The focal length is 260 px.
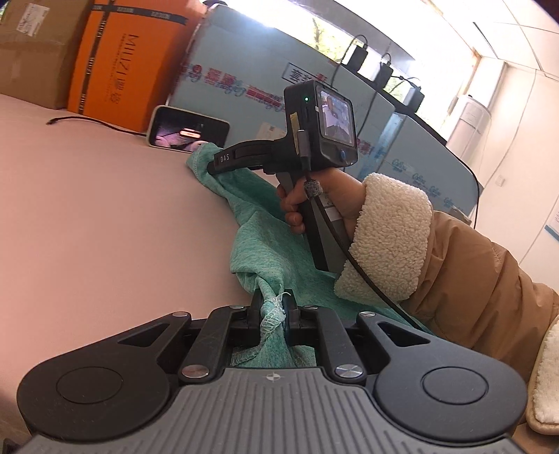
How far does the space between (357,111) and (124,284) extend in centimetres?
57.1

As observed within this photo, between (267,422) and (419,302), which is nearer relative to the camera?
(267,422)

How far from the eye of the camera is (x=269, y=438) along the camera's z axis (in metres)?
0.039

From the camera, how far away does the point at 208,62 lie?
14.84 inches

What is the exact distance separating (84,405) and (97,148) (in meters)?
0.384

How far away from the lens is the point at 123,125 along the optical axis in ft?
1.355

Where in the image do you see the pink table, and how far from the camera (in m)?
(88, 209), 0.205 m

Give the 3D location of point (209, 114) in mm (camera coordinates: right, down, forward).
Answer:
(-114, -219, 437)

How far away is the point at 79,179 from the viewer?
0.233 metres

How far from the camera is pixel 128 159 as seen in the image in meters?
0.323

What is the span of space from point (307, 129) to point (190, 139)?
28.7cm

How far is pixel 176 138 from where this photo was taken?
410 millimetres

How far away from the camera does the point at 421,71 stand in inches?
111.87

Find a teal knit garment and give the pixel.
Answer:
[258,223]

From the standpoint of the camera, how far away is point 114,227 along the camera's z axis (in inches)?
8.12

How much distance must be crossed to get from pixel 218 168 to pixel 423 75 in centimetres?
392.5

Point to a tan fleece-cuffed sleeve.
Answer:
[436, 258]

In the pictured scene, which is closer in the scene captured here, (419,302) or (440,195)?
(419,302)

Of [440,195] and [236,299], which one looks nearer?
[236,299]

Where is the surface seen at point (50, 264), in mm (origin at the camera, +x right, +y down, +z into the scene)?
(-161, 23, 138)
